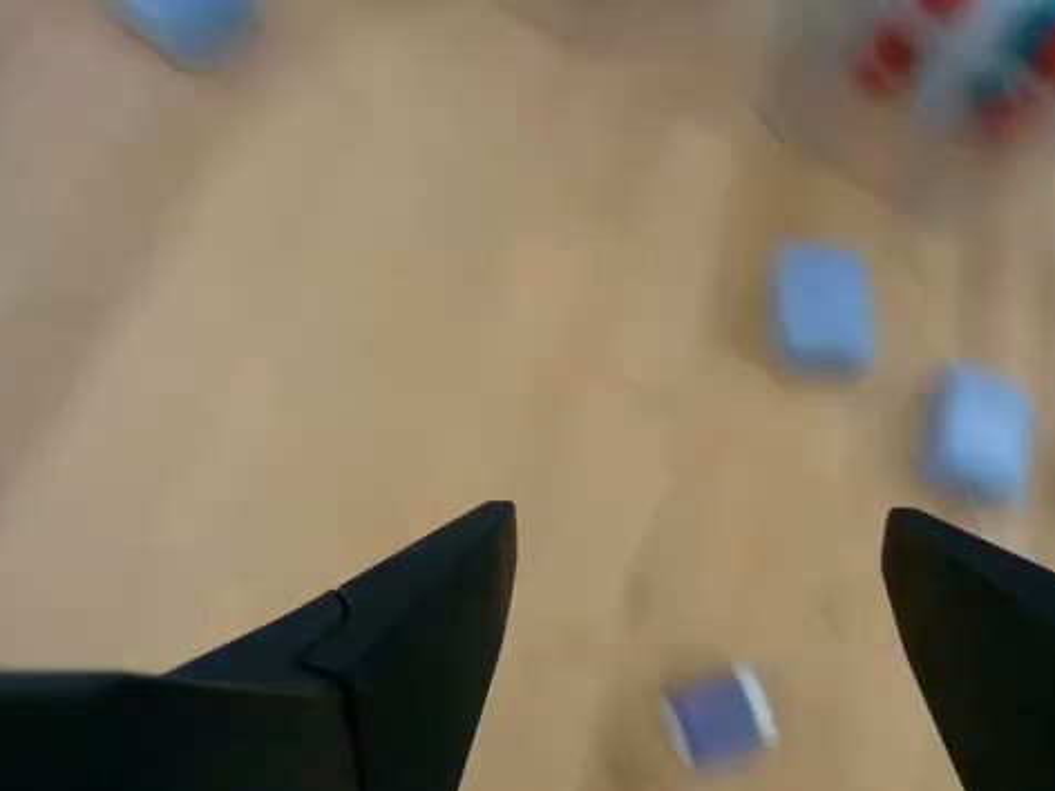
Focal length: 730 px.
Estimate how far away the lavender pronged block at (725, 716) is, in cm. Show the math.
True size ≈ 3.6 cm
Endpoints: (675, 737), (765, 701)
Size in the image = sqrt((765 - 675)^2 + (737 - 701)^2) = 97 px
Depth = focal length * true size / size in the image = 730 * 3.6 / 97 = 27.1 cm
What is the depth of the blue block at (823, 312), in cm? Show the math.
True size ≈ 6.1 cm
Endpoints: (823, 246), (823, 369)
Size in the image = 369 - 246 = 123 px
Depth = focal length * true size / size in the image = 730 * 6.1 / 123 = 36.2 cm
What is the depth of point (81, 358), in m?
0.29
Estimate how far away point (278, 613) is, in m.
0.27
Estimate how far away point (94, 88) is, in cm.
32.9
